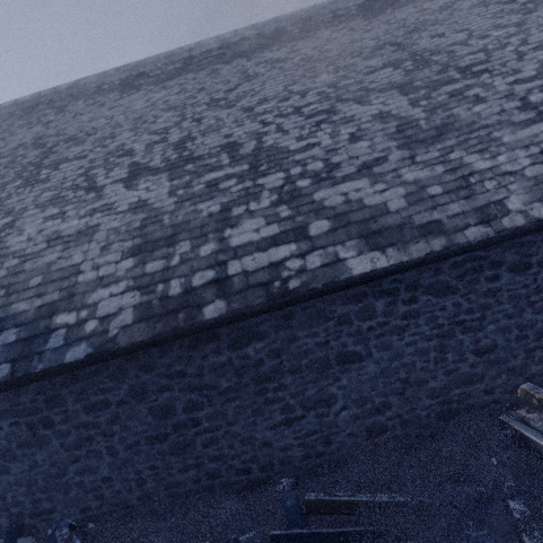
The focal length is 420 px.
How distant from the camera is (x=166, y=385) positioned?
647cm

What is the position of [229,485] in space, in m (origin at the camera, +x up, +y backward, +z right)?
(-3.21, -6.64, -0.59)

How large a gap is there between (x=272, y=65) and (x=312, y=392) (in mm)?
7972

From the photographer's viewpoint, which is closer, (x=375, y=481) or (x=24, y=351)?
(x=375, y=481)

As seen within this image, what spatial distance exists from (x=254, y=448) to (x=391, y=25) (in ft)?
32.4

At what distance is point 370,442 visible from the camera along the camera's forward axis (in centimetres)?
625

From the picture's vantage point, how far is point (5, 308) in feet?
24.5

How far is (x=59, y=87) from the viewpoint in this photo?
40.6 feet

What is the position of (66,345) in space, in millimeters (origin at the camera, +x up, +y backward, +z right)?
(-1038, -6571, -2893)

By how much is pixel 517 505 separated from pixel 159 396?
4.85 metres

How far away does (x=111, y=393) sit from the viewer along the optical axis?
6594mm

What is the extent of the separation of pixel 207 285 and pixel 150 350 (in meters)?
1.22

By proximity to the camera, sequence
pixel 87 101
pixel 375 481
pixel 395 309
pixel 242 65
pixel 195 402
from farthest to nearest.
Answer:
1. pixel 87 101
2. pixel 242 65
3. pixel 195 402
4. pixel 395 309
5. pixel 375 481

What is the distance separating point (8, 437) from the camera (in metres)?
6.91

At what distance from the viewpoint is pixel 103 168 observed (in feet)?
30.4

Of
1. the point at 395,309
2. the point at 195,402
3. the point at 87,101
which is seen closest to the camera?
the point at 395,309

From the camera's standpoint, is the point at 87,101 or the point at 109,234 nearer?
the point at 109,234

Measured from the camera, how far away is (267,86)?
963cm

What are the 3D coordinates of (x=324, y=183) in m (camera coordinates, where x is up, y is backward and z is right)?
(1.49, -6.95, 0.91)

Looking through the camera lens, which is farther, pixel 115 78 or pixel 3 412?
pixel 115 78

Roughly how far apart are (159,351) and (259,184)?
10.5 ft

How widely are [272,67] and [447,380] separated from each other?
8.21 metres

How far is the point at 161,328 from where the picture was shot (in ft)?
20.3
